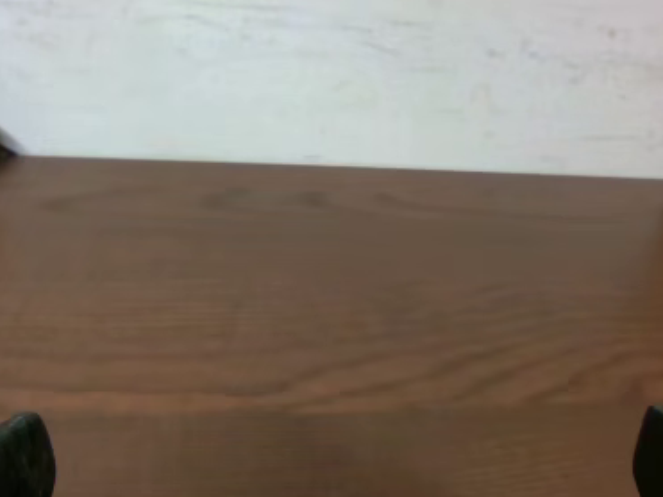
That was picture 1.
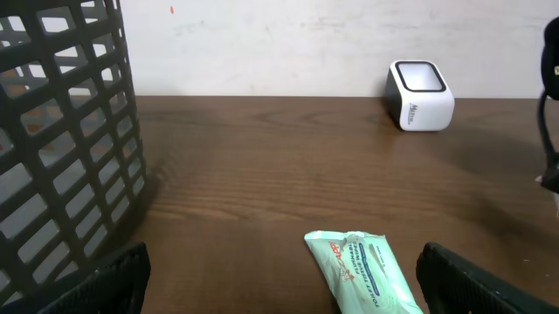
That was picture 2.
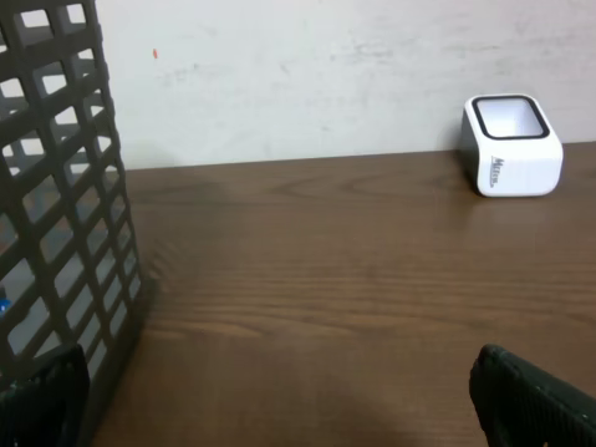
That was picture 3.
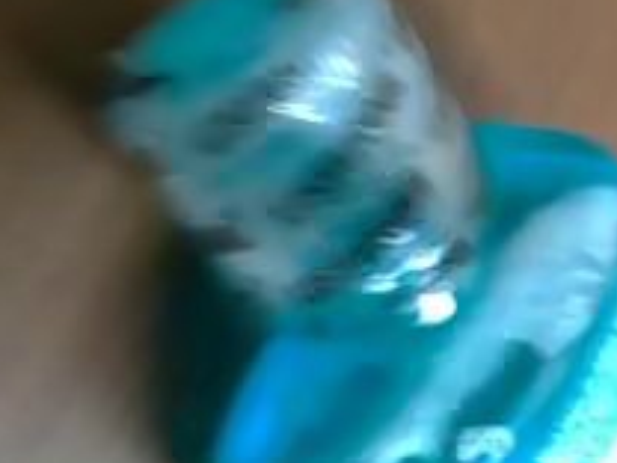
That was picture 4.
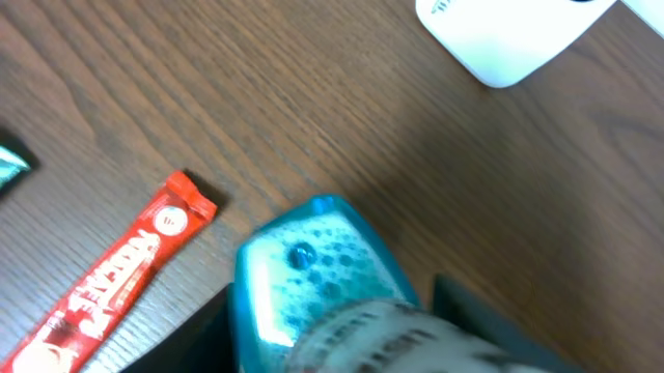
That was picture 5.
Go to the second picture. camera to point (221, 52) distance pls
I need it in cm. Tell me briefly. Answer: Point (221, 52) sits about 55.9cm away.
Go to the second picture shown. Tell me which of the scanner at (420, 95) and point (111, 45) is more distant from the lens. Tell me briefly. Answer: I think the scanner at (420, 95).
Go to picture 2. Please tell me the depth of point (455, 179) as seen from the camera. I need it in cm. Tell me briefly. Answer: Looks like 38.0cm.
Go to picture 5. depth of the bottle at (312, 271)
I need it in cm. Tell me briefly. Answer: Its depth is about 7.6cm.
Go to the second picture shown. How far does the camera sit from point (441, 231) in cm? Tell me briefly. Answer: 30.7cm, roughly.
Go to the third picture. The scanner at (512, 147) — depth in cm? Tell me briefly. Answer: Roughly 45.5cm from the viewpoint.
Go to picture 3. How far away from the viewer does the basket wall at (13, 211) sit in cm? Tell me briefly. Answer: The basket wall at (13, 211) sits about 16.1cm away.
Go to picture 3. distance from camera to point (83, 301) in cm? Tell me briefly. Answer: I'd say 23.5cm.
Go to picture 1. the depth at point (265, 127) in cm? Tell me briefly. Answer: 59.3cm or so.
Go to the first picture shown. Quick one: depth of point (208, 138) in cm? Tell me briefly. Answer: The depth is 58.9cm.
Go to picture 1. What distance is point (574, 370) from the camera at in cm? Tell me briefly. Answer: Roughly 37.1cm from the viewpoint.
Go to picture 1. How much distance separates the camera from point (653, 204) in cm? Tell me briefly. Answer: I'd estimate 62.5cm.
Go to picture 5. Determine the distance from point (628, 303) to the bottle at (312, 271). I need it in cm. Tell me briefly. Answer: Roughly 25.9cm in a straight line.
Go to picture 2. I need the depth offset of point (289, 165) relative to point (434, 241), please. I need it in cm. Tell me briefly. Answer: Roughly 10.8cm farther from the camera.
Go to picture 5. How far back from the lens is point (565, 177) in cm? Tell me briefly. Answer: Roughly 23.1cm from the viewpoint.
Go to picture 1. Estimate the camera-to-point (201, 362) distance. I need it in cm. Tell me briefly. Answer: 34.6cm from the camera.
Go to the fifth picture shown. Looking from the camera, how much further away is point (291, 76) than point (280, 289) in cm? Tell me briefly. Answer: Point (291, 76) is 13.4cm farther back.
